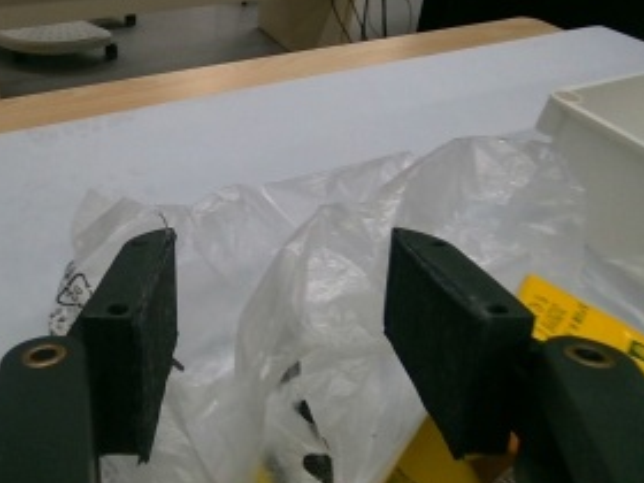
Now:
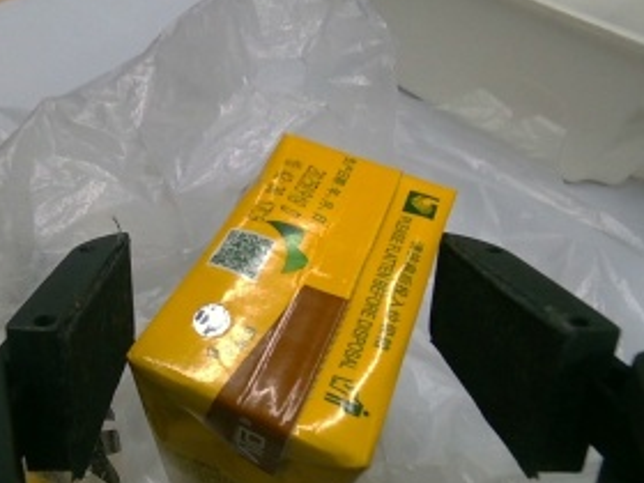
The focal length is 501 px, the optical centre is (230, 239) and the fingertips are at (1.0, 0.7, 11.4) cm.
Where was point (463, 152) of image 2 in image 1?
[634, 308]
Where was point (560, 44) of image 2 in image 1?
out of view
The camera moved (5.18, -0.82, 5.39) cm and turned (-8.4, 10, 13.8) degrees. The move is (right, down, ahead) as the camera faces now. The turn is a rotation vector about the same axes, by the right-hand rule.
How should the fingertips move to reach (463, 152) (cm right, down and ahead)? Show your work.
Same point in image 1: (634, 308)
Lens distortion: too large to triangulate
Depth by eye ≈ 26.6 cm
Right of the camera = (x − centre x) × depth / focal length = (463 − 230) × 26.6 / 501 = 12.4 cm
Down from the camera = (y − centre y) × depth / focal length = (152 − 239) × 26.6 / 501 = -4.6 cm
Offset = (right, down, depth) − fingertips = (12.4, -4.6, 26.6) − (1.0, 0.7, 11.4) = (11.4, -5.3, 15.2) cm
Between the fingers? no
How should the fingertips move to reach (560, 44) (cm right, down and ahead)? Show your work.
Same point in image 1: out of view, so can't triangulate
Depth by eye ≈ 21.6 cm
Right of the camera ≈ 14.4 cm
Down from the camera ≈ -8.5 cm
Offset = (right, down, depth) − fingertips = (14.4, -8.5, 21.6) − (1.0, 0.7, 11.4) = (13.4, -9.2, 10.2) cm
Between the fingers? no
